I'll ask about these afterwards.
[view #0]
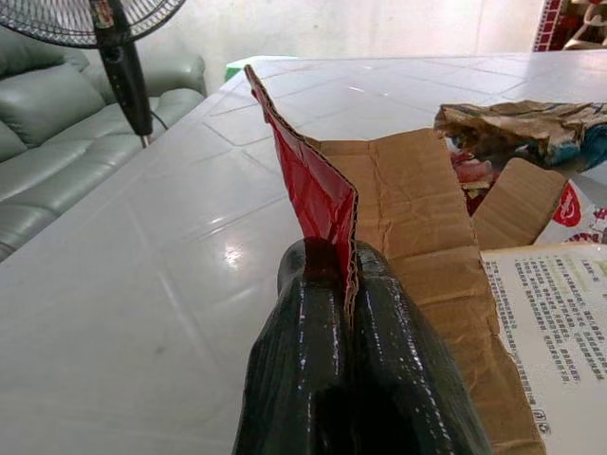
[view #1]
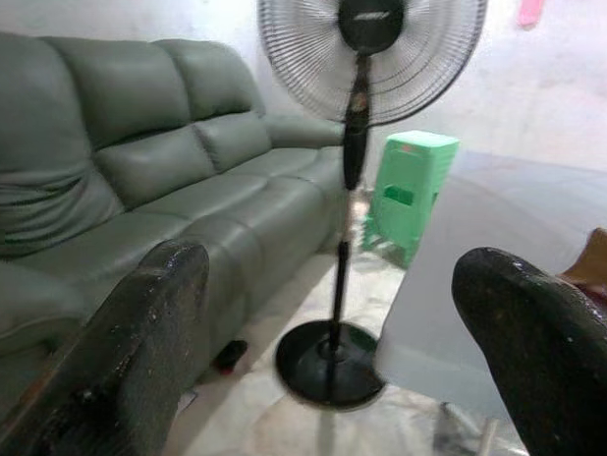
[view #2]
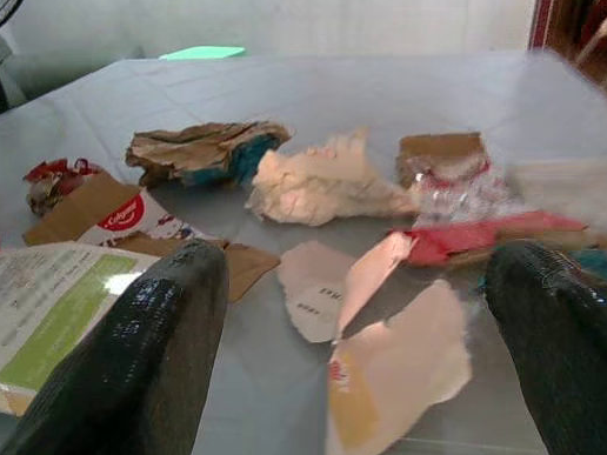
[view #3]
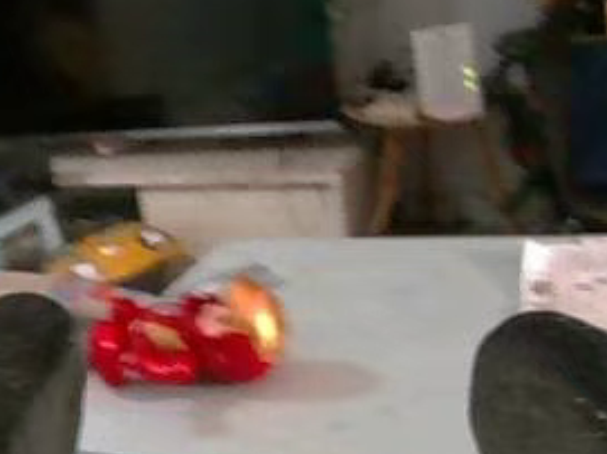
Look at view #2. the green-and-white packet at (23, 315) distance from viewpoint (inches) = 9
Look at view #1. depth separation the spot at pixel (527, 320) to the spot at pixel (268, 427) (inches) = 39
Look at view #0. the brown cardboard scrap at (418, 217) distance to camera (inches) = 5
